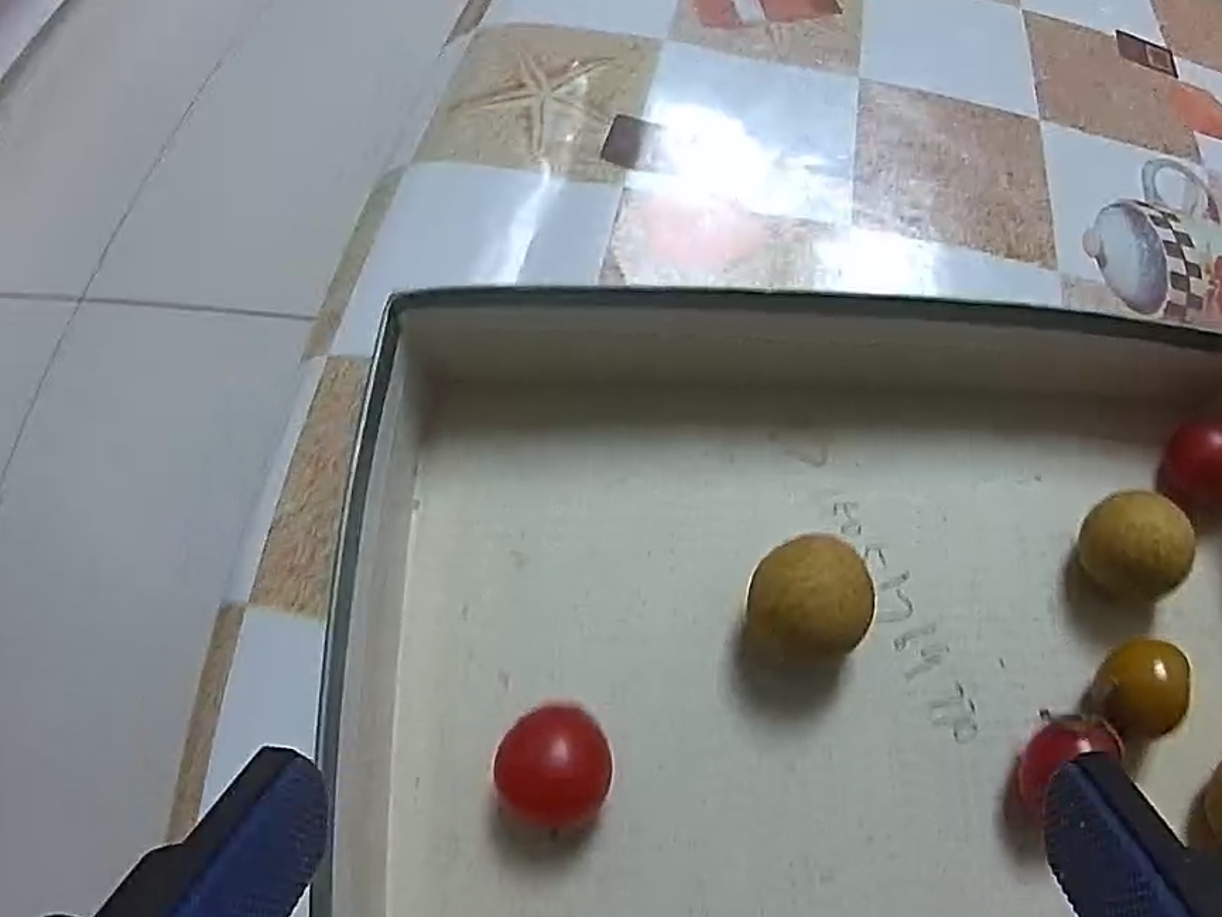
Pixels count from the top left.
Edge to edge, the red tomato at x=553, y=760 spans 0.022 m.
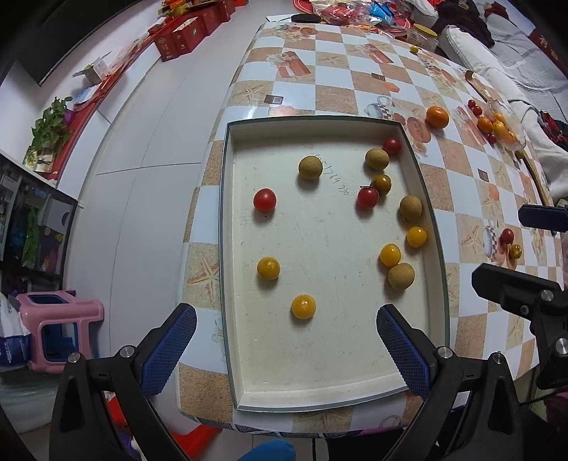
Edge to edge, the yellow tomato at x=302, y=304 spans 0.021 m.
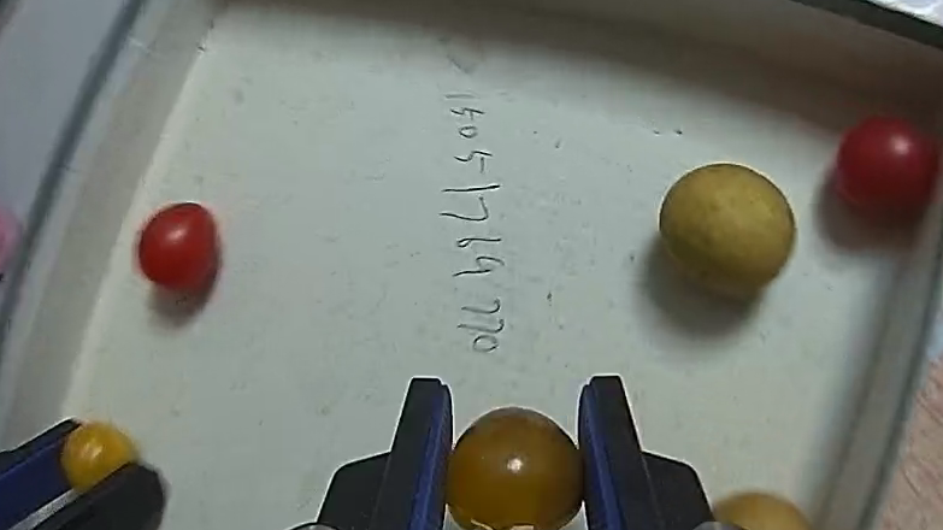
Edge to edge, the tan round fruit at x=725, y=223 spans 0.027 m.
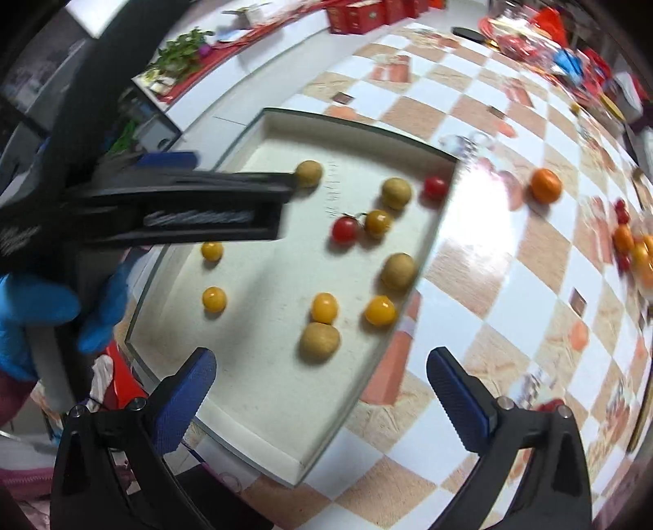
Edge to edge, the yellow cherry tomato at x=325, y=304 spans 0.019 m.
